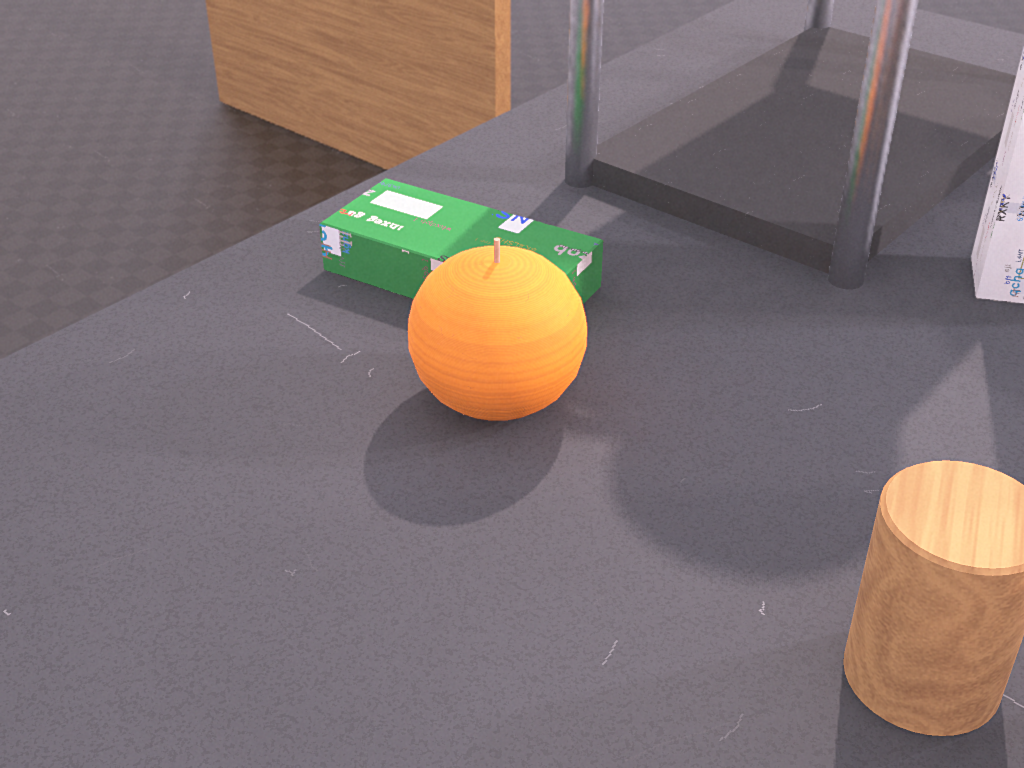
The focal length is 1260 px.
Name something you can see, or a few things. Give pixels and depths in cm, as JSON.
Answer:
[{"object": "cylinder", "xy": [940, 598], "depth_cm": 36.7}]

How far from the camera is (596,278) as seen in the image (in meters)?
0.611

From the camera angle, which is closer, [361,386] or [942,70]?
[361,386]

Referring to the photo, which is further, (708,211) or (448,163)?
(448,163)

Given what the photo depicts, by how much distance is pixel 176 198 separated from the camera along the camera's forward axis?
2.325m

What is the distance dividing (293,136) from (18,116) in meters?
0.592

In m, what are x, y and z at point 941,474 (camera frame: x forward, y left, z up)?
(0.391, -0.133, -0.028)

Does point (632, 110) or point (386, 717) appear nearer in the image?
point (386, 717)

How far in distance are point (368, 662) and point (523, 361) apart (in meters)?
0.134

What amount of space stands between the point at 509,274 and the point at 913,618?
0.206 meters

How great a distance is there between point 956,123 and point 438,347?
0.400 meters

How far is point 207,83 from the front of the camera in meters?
2.758

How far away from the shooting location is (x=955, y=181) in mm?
700

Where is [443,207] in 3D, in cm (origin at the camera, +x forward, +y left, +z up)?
(62.9, 3.4, 8.8)

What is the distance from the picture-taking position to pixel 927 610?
0.372 metres

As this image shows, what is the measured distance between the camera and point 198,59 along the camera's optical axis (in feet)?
9.414

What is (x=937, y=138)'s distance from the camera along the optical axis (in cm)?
72.0

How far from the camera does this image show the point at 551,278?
505mm
